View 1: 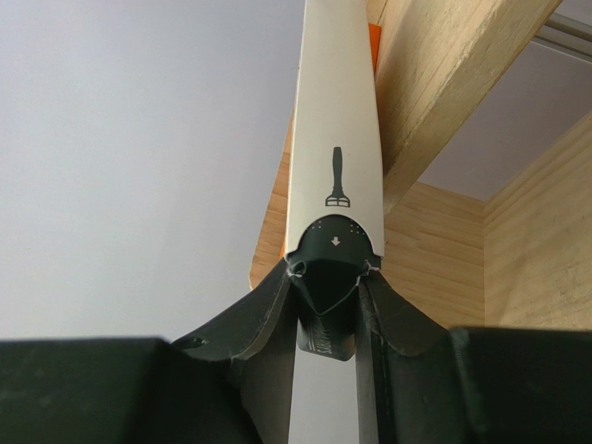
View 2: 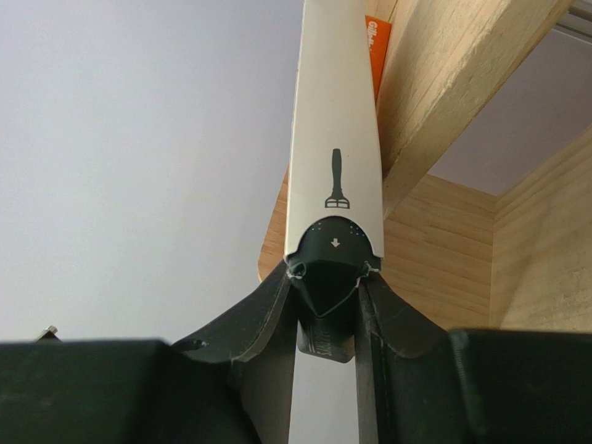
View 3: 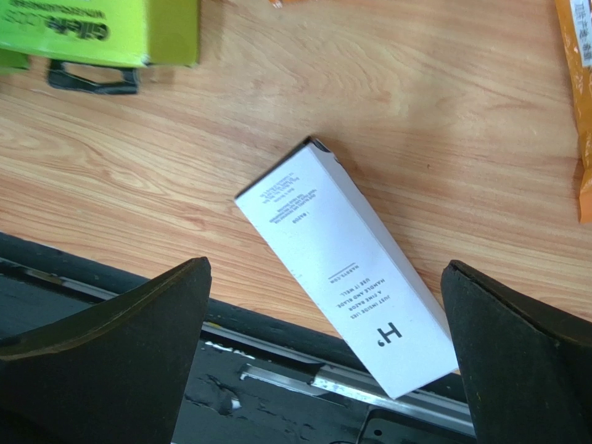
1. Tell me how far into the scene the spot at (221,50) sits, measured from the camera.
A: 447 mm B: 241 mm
B
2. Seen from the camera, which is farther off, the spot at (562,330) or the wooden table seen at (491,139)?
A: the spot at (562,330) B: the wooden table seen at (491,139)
B
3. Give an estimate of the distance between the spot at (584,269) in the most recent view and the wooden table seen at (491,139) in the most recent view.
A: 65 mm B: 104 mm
B
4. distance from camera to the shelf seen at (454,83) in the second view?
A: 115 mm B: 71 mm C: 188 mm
A
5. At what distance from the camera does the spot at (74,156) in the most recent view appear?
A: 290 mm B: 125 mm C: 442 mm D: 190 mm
A
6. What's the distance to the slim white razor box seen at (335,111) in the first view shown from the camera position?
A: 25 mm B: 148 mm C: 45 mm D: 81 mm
B
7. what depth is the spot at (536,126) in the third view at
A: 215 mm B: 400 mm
A
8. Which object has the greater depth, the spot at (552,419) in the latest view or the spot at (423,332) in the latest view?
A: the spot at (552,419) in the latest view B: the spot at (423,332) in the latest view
B
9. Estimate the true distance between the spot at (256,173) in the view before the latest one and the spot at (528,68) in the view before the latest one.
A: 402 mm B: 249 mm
A
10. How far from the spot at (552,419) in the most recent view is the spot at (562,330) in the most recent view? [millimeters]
17 mm
